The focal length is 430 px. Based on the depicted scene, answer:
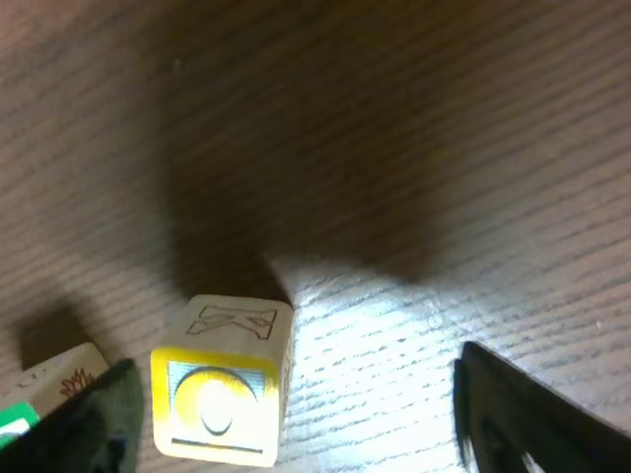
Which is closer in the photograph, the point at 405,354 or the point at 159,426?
the point at 159,426

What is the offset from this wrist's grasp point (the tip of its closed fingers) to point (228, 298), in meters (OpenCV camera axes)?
(-0.019, -0.017, 0.025)

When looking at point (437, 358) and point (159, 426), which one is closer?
point (159, 426)

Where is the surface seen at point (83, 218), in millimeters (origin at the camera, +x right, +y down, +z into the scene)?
(-67, -5, 119)

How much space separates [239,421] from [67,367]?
58 millimetres

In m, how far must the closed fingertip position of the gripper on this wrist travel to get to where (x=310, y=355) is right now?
0.03

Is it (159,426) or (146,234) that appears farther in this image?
(146,234)

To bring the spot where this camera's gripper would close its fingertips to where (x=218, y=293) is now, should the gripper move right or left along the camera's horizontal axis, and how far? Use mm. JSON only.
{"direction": "left", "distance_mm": 22}

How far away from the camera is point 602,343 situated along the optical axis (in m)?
0.12

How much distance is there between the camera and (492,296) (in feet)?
0.39

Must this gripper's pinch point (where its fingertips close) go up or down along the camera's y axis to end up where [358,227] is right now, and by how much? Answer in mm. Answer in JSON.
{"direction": "up", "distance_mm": 37}

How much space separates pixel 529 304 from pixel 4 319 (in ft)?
0.52

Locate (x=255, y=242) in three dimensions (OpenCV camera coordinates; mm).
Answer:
(-17, 2, 118)

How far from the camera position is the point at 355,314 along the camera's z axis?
122mm

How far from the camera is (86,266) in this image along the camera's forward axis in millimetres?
123

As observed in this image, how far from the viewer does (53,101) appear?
0.366ft

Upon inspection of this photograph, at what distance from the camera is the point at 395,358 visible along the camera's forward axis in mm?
124

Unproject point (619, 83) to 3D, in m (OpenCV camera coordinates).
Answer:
(0.071, -0.036, 0.104)

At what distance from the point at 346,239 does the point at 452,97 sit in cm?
4.4

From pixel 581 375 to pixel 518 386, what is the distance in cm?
6.3

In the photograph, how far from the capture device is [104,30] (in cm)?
10.6

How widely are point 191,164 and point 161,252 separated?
0.090ft

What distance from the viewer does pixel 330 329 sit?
123mm

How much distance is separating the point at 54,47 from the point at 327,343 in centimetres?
11.0

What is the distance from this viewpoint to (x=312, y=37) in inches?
4.11
